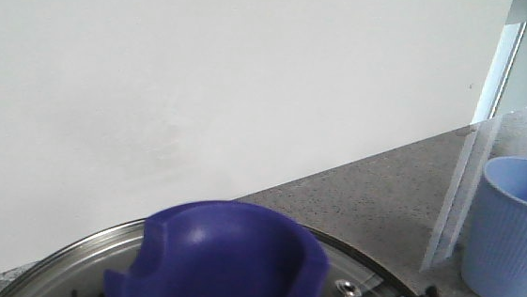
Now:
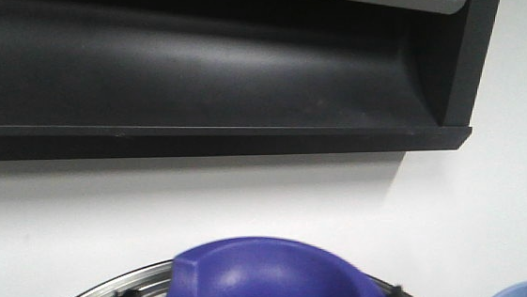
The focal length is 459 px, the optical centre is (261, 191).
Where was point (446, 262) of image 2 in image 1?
[346, 49]
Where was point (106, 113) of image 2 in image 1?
out of view
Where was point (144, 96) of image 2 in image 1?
out of view
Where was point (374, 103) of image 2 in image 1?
out of view
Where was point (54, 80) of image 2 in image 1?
out of view
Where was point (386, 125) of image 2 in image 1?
out of view
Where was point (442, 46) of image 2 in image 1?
out of view
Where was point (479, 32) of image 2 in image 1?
out of view
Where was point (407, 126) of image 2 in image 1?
out of view
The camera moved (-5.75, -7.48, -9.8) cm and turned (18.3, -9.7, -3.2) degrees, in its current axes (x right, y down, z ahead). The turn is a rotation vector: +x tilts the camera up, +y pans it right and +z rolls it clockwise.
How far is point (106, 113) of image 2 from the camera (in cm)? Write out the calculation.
Match in image 1: out of view, so can't triangulate
Depth by eye ≈ 31.8 cm
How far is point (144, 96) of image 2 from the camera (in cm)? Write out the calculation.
Match in image 1: out of view, so can't triangulate
Depth by eye ≈ 33.2 cm
